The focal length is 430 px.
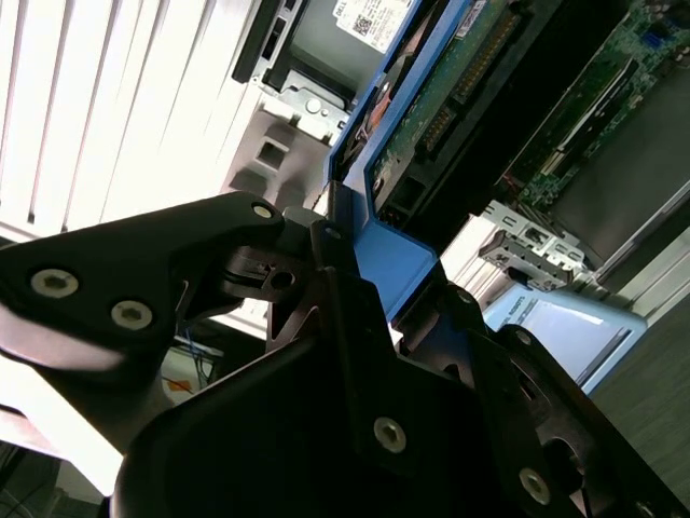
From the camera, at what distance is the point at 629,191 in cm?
38.3

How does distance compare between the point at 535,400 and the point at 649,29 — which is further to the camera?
the point at 649,29

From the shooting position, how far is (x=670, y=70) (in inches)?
16.35

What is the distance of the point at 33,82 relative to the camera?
0.45 meters

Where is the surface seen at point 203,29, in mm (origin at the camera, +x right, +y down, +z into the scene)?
(-138, -224, 417)

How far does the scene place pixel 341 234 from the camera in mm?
118

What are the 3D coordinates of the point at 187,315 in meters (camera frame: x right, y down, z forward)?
(-0.036, 0.014, 0.097)

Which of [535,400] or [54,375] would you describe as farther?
[535,400]

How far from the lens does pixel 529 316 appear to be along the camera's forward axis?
55.9cm

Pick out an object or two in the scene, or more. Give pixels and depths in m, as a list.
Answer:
- blue carrier rail [401, 260]: 0.130 m

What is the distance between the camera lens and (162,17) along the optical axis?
0.41 metres

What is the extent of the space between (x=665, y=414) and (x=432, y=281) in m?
2.41

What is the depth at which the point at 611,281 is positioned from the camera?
14.32 inches

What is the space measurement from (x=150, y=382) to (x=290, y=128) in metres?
0.42

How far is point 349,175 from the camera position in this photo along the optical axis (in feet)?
0.57

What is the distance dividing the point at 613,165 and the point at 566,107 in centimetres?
8.1

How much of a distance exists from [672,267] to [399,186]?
58.7cm

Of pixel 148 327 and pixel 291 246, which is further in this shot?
pixel 291 246
